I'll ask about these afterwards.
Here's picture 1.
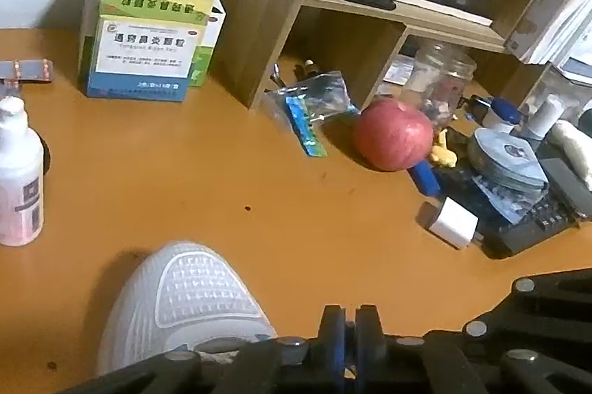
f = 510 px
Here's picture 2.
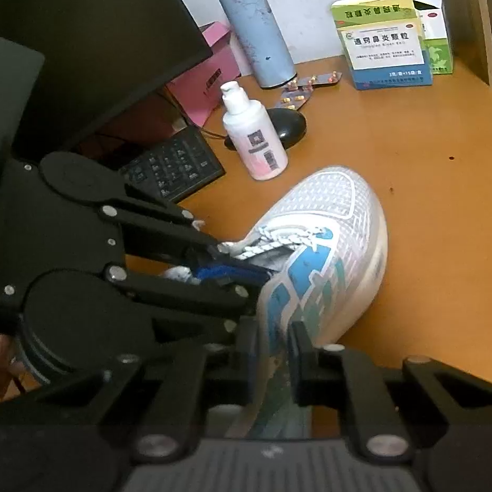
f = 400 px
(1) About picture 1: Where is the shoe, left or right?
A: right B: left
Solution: B
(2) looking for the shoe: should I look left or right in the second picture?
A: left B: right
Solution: B
